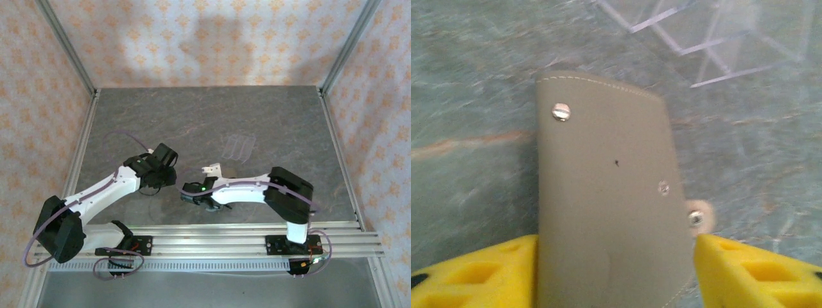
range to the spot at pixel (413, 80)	4.5in
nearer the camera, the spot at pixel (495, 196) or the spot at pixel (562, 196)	the spot at pixel (562, 196)
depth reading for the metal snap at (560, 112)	3.9in
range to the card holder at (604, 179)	4.1in
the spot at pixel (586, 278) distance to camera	3.5in
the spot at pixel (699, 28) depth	8.1in
